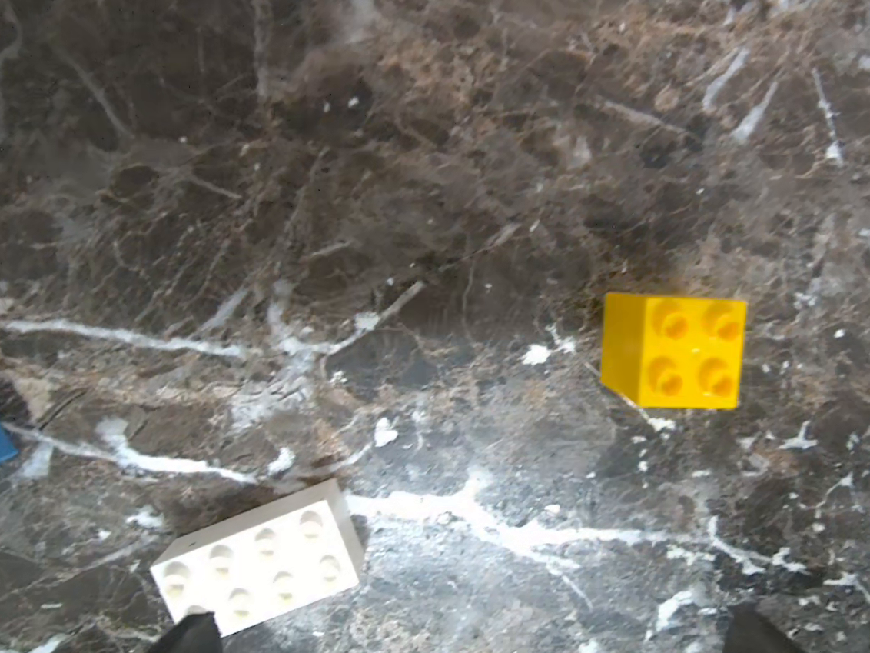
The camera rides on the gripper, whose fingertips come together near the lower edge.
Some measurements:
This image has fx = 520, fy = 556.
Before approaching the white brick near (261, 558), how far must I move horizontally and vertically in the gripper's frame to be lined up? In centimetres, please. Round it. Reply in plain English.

The alignment correction needed for the white brick near (261, 558) in the gripper frame is 7 centimetres to the left and 5 centimetres down.

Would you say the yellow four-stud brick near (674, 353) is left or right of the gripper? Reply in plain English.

To reach the yellow four-stud brick near (674, 353), the hand has to go right.

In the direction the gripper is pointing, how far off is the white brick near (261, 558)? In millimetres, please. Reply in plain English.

The gripper's remaining advance to be level with the white brick near (261, 558) is 66 millimetres.

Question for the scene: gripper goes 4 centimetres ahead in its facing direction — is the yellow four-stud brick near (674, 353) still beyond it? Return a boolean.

True

